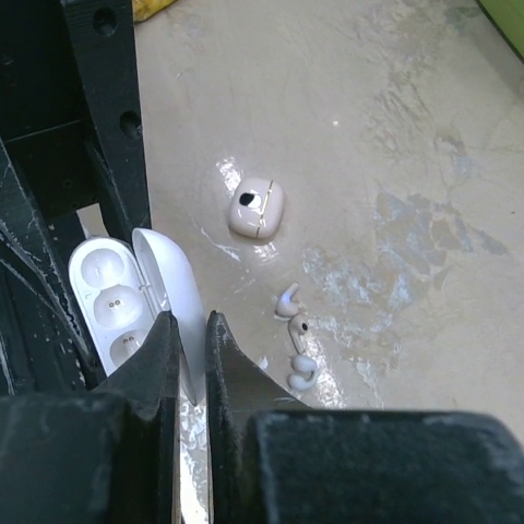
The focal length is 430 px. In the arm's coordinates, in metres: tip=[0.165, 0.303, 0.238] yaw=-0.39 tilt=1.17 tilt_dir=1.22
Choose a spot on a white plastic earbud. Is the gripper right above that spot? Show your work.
White plastic earbud: pixel (285, 308)
Spot straight below the gripper: (222, 365)
Error right in the image ≈ 0.053 m
Error up in the image ≈ 0.045 m
Image right, in the arm's axes = (cos(yaw), sin(yaw)) = (cos(-0.39), sin(-0.39)) = (0.925, -0.380)
Image up, in the arm's axes = (-sin(yaw), cos(yaw)) = (0.380, 0.925)
Move = error right · image right + error up · image up = 0.053 · (0.925, -0.380) + 0.045 · (0.380, 0.925) = (0.066, 0.021) m
Target = tip + move = (0.165, 0.303) + (0.066, 0.021) = (0.231, 0.324) m
Length of the move = √(0.066² + 0.021²) = 0.069 m
Lined up (within 0.02 m)? 0.069 ≥ 0.02, so no
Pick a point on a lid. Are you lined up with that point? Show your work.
Lid: pixel (164, 264)
Spot straight below the gripper: (222, 365)
Error right in the image ≈ -0.009 m
Error up in the image ≈ 0.016 m
Image right, in the arm's axes = (cos(yaw), sin(yaw)) = (cos(-0.39), sin(-0.39)) = (0.925, -0.380)
Image up, in the arm's axes = (-sin(yaw), cos(yaw)) = (0.380, 0.925)
Move = error right · image right + error up · image up = -0.009 · (0.925, -0.380) + 0.016 · (0.380, 0.925) = (-0.002, 0.018) m
Target = tip + move = (0.165, 0.303) + (-0.002, 0.018) = (0.163, 0.321) m
Length of the move = √((-0.002)² + 0.018²) = 0.018 m
Lined up (within 0.02 m)? 0.018 < 0.02, so yes
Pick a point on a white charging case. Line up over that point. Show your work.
White charging case: pixel (122, 289)
Spot straight below the gripper: (222, 365)
Error right in the image ≈ -0.025 m
Error up in the image ≈ 0.010 m
Image right, in the arm's axes = (cos(yaw), sin(yaw)) = (cos(-0.39), sin(-0.39)) = (0.925, -0.380)
Image up, in the arm's axes = (-sin(yaw), cos(yaw)) = (0.380, 0.925)
Move = error right · image right + error up · image up = -0.025 · (0.925, -0.380) + 0.010 · (0.380, 0.925) = (-0.019, 0.019) m
Target = tip + move = (0.165, 0.303) + (-0.019, 0.019) = (0.146, 0.322) m
Length of the move = √((-0.019)² + 0.019²) = 0.027 m
Lined up already (within 0.02 m)? 0.027 ≥ 0.02, so no
